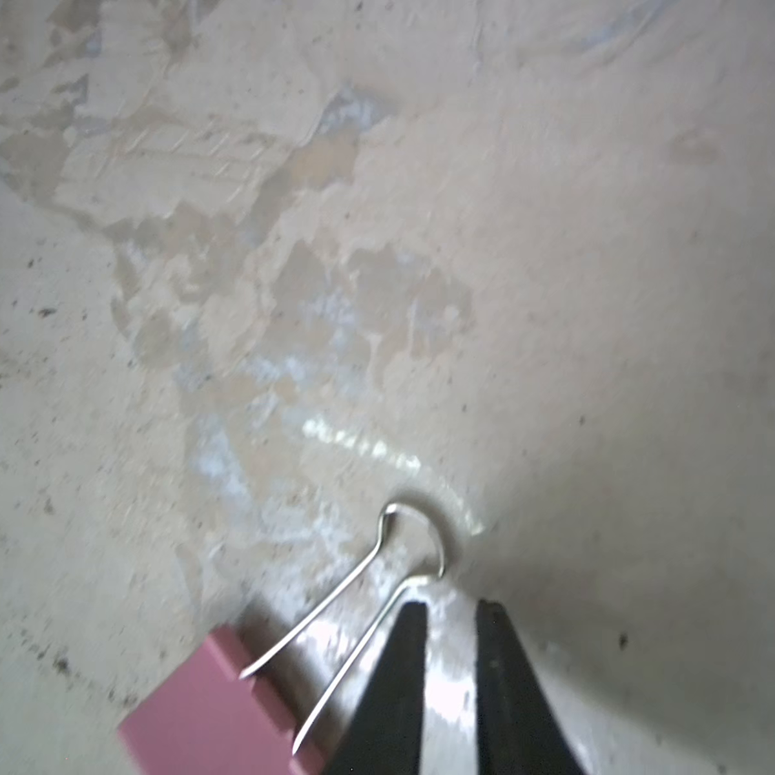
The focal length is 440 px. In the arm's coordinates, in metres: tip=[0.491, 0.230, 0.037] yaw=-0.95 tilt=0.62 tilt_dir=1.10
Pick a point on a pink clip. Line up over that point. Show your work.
Pink clip: pixel (212, 711)
Where the gripper would land: (469, 609)
Error right in the image ≈ -0.074 m
Error up in the image ≈ -0.034 m
Image right, in the arm's axes = (cos(yaw), sin(yaw)) = (cos(-0.95), sin(-0.95)) = (0.582, -0.813)
Image up, in the arm's axes = (-sin(yaw), cos(yaw)) = (0.813, 0.582)
Move = error right * image right + error up * image up = -0.074 * (0.582, -0.813) + (-0.034) * (0.813, 0.582) = (-0.071, 0.040) m
New position = tip + move = (0.491, 0.230) + (-0.071, 0.040) = (0.420, 0.270) m
Length of the move = sqrt((-0.071)^2 + 0.040^2) = 0.081 m
Lined up before the move (within 0.02 m)? 0.081 >= 0.02, so no
